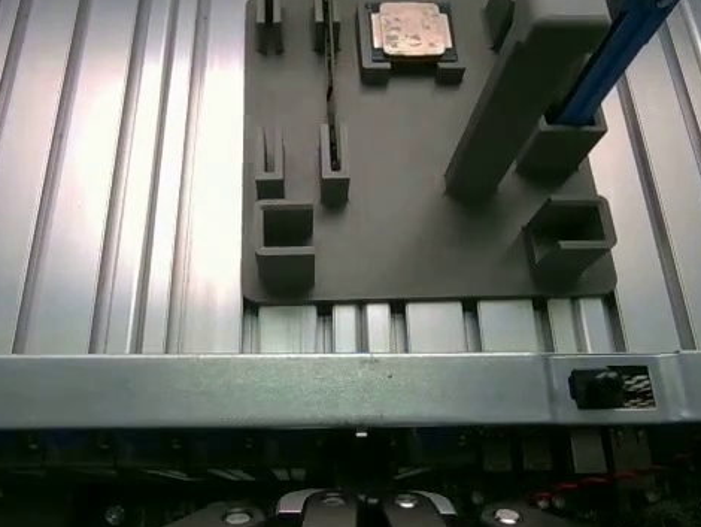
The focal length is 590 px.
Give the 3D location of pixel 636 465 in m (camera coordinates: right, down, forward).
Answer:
(0.121, 0.086, 0.253)

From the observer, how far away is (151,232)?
337 mm

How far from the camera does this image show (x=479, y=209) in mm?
353

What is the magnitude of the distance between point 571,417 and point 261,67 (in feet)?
1.042

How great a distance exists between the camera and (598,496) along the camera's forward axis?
0.897 feet

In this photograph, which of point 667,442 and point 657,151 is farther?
point 657,151

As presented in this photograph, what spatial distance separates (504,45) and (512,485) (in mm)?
195

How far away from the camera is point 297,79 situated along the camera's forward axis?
15.07 inches

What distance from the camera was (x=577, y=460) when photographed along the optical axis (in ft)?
0.833

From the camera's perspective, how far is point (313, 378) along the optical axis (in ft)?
0.442

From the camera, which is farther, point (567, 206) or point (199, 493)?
point (567, 206)

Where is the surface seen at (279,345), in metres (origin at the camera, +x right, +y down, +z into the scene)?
(-0.038, 0.044, 0.315)

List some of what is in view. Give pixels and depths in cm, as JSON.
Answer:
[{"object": "fixture", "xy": [433, 220], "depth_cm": 34.7}, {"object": "ribbed aluminium table", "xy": [73, 154], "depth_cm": 35.3}, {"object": "processor", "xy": [410, 29], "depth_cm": 38.4}, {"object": "memory stick", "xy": [330, 79], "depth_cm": 36.0}]

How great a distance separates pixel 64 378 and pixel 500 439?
19.7 centimetres

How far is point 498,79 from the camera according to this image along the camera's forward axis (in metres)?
0.264

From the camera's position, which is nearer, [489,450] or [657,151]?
[489,450]

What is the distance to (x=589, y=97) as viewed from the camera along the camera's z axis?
1.042 ft

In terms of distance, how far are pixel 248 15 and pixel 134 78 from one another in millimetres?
91
